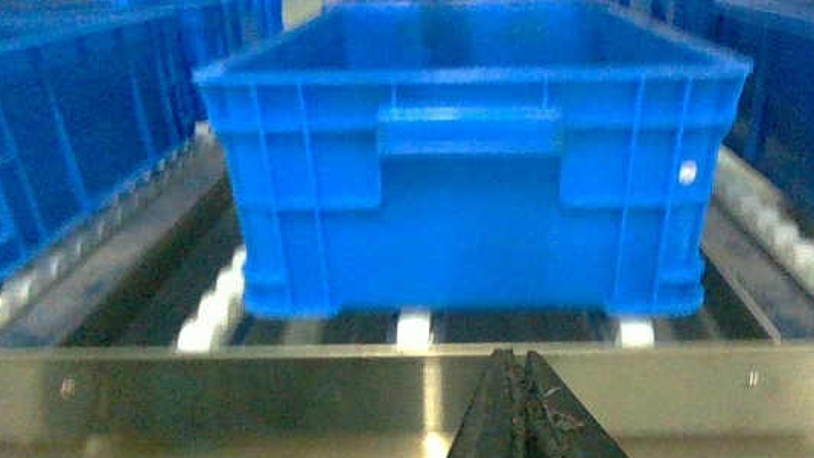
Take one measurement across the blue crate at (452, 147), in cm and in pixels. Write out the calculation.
Physical size ~ 28.8 cm
Endpoints: (224, 148), (717, 146)
Apparent size = sqrt((717 - 224)**2 + (148 - 146)**2) = 493 px
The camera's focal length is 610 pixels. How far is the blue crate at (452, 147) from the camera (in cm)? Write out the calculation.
Distance from the camera = focal length * physical size / apparent size = 610 * 28.8 / 493 = 35.6 cm
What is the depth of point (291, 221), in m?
0.38
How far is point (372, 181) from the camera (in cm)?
36.2
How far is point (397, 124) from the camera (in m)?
0.33
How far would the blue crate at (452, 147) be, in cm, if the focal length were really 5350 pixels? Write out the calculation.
Distance from the camera = focal length * physical size / apparent size = 5350 * 28.8 / 493 = 312.5 cm
